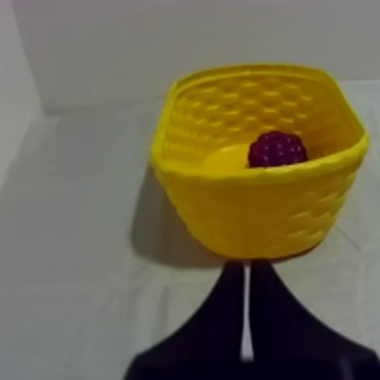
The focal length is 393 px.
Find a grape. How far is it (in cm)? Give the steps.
Pixel: (278, 147)
Edges: (249, 152), (303, 144)
Apparent span = sqrt((303 - 249)^2 + (152 - 144)^2) = 55 px
True span ≈ 6.3 cm
Depth = focal length * true span / apparent span = 393 * 6.3 / 55 = 45.0 cm
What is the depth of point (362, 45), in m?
0.64
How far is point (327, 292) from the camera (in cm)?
33.7
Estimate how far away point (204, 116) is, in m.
0.49
